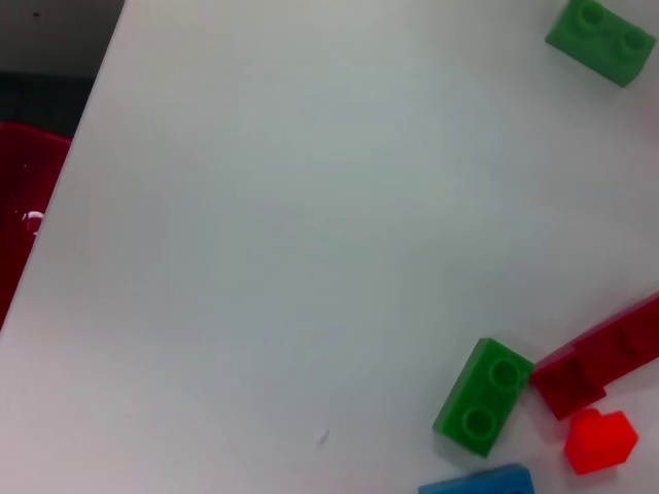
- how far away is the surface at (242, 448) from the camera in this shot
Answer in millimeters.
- 182 millimeters, roughly.
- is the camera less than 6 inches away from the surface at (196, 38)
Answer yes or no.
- No.
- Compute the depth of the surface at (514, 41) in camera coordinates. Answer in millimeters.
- Estimated at 212 millimeters.
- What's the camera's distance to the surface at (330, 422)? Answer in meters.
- Looks like 0.19 meters.
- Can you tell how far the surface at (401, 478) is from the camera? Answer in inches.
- I'd estimate 7 inches.
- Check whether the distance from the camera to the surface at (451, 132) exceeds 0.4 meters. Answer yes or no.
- No.
